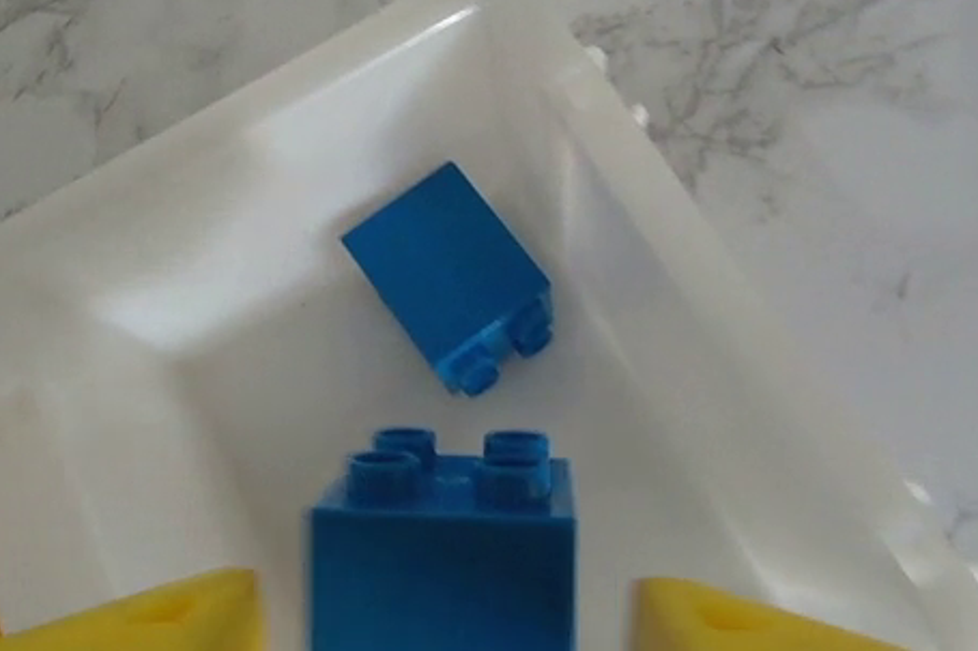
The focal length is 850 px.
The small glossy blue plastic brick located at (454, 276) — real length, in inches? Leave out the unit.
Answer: 1.7
